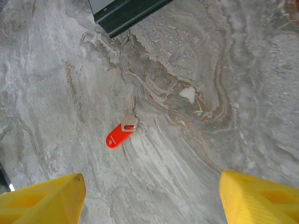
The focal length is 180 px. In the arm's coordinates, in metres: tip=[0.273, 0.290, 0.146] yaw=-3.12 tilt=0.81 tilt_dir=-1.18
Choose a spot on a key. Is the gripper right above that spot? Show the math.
Key: at (120, 133)
Going straight down, the gripper lands at: (192, 172)
Error right in the image ≈ -0.091 m
Error up in the image ≈ 0.053 m
Image right, in the arm's axes = (cos(yaw), sin(yaw)) = (cos(-3.12), sin(-3.12)) = (-1.000, -0.022)
Image up, in the arm's axes = (-sin(yaw), cos(yaw)) = (0.022, -1.000)
Move = error right × image right + error up × image up = -0.091 × (-1.000, -0.022) + 0.053 × (0.022, -1.000) = (0.092, -0.051) m
Target = tip + move = (0.273, 0.290) + (0.092, -0.051) = (0.365, 0.239) m
Distance to move = √(0.092² + (-0.051)²) = 0.105 m
Lined up (within 0.02 m)? 0.105 ≥ 0.02, so no
